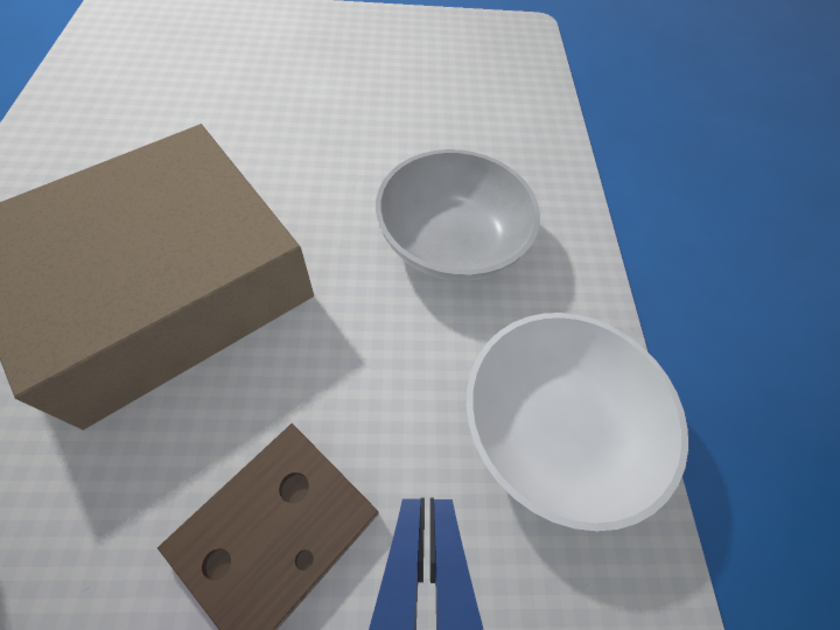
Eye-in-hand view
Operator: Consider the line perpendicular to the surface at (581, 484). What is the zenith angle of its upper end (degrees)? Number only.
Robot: 27
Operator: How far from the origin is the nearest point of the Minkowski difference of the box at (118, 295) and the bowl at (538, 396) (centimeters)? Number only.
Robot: 9.8
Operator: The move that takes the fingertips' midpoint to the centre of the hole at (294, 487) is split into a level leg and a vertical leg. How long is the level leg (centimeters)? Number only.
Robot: 5.7
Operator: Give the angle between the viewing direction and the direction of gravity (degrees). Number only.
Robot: 30
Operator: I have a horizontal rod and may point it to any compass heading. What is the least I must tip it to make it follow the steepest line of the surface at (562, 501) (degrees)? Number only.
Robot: 46
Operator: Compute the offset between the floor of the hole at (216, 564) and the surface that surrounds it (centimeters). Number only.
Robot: 0.5
